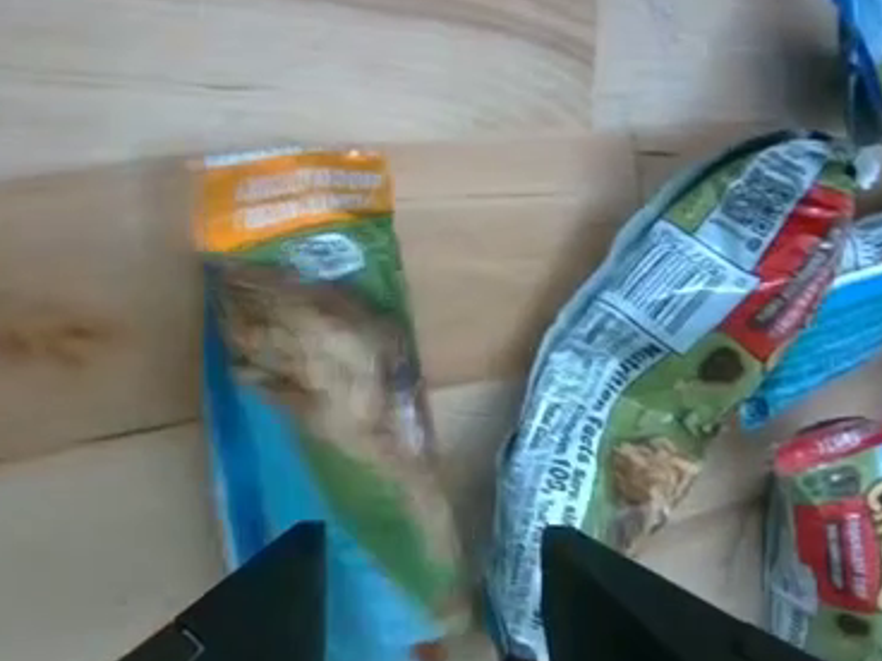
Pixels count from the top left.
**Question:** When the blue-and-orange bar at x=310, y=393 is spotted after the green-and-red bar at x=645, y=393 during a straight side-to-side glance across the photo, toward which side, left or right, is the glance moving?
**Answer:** left

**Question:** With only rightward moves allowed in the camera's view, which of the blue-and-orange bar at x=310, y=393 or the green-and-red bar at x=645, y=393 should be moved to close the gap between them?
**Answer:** the blue-and-orange bar

